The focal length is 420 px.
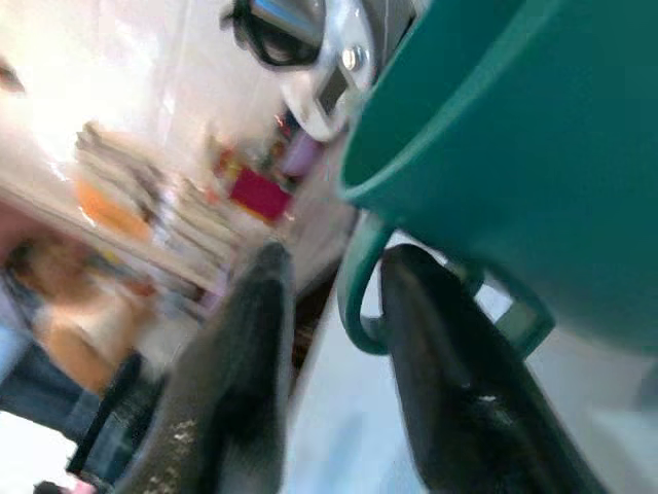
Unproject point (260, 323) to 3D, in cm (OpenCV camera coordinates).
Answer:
(-1.2, 1.4, 7.1)

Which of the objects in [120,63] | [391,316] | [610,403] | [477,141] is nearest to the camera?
[477,141]

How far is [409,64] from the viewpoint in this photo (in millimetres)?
145

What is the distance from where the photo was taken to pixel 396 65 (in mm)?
145

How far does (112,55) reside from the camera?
100.5cm

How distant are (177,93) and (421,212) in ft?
3.648

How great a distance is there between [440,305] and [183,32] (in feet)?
3.371

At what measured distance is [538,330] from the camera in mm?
91

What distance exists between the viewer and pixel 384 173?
0.073 m

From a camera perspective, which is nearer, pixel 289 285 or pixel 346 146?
pixel 289 285

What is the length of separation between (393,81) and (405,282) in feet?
0.309

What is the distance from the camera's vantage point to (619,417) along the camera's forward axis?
0.347 ft

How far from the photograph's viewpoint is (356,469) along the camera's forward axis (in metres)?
0.212

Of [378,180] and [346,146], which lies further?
[346,146]

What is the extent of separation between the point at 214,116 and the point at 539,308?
1.092m

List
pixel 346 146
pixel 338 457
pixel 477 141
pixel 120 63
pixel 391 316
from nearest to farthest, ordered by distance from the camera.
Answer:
pixel 477 141, pixel 391 316, pixel 346 146, pixel 338 457, pixel 120 63

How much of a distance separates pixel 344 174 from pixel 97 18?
3.591 feet

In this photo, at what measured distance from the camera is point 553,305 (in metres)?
0.081

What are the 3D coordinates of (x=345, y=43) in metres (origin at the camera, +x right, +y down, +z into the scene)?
(0.028, -0.301, 0.630)

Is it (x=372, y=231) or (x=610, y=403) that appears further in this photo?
(x=610, y=403)

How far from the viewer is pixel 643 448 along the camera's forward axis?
9.8 centimetres

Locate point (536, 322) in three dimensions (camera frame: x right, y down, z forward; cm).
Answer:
(4.6, 1.8, 9.0)

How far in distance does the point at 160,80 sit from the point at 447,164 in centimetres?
112.7
